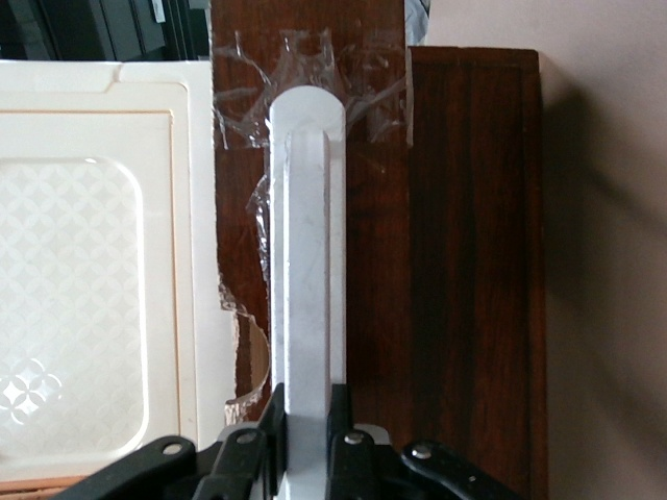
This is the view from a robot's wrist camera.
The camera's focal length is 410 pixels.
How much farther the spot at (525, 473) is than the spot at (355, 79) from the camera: 0.120 metres.
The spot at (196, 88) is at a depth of 0.275 metres.
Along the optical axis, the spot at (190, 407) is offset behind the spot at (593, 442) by 0.045 metres.
